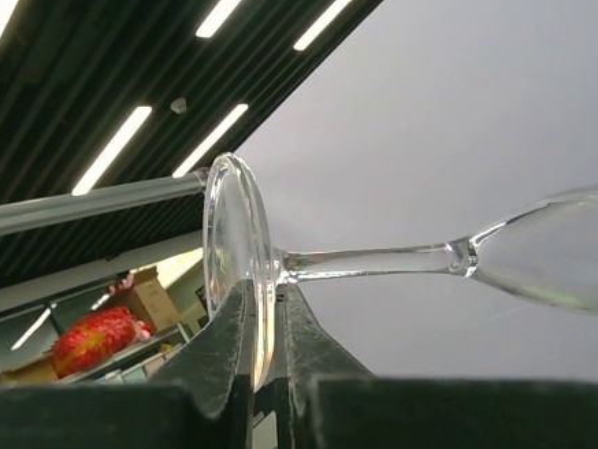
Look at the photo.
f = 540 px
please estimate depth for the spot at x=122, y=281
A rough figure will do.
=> 418 cm
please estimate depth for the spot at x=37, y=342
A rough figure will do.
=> 392 cm
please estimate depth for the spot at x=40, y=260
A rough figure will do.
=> 393 cm
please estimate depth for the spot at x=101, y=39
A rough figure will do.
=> 229 cm
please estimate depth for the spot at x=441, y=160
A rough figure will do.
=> 81 cm
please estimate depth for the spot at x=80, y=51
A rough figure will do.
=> 228 cm
